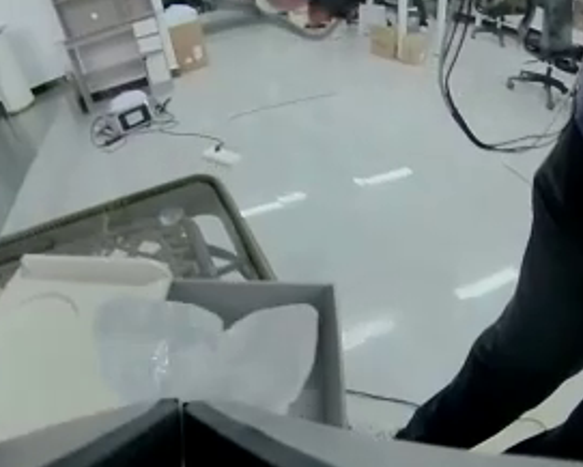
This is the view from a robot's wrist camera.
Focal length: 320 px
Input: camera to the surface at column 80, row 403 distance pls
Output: 0.5 ft
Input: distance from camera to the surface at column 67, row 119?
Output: 6.6 ft
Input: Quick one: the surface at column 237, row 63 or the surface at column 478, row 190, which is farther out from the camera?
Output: the surface at column 237, row 63
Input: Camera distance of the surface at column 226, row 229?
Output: 1.2 ft
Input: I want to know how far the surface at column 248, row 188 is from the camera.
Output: 5.6 ft
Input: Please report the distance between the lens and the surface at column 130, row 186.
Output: 5.5 ft
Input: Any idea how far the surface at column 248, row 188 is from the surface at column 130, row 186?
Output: 2.3 ft
